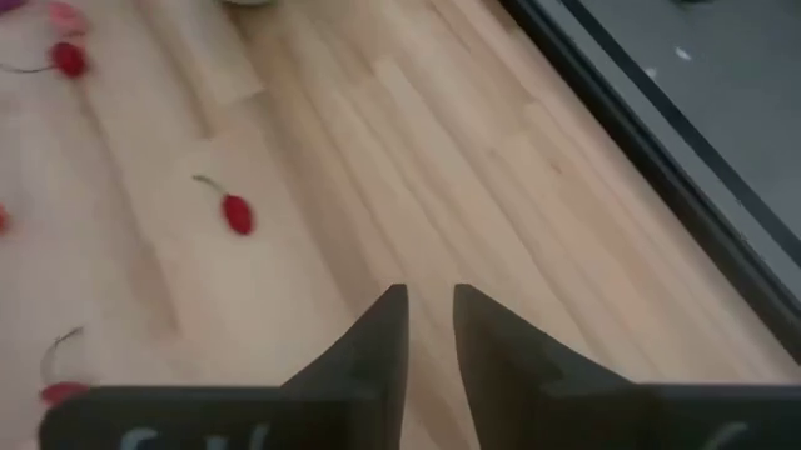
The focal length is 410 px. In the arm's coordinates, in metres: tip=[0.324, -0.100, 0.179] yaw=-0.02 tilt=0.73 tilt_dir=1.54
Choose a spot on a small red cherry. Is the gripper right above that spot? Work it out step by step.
Small red cherry: pixel (68, 56)
Where the gripper would land: (407, 349)
Error right in the picture ≈ -0.295 m
Error up in the picture ≈ 0.239 m
Picture right, in the arm's axes = (cos(yaw), sin(yaw)) = (cos(-0.02), sin(-0.02)) = (1.000, -0.020)
Picture up, in the arm's axes = (-sin(yaw), cos(yaw)) = (0.020, 1.000)
Move = error right × picture right + error up × picture up = -0.295 × (1.000, -0.020) + 0.239 × (0.020, 1.000) = (-0.290, 0.245) m
New position = tip + move = (0.324, -0.100) + (-0.290, 0.245) = (0.034, 0.145) m
Length of the move = √((-0.290)² + 0.245²) = 0.380 m
Lined up (within 0.02 m)? 0.380 ≥ 0.02, so no
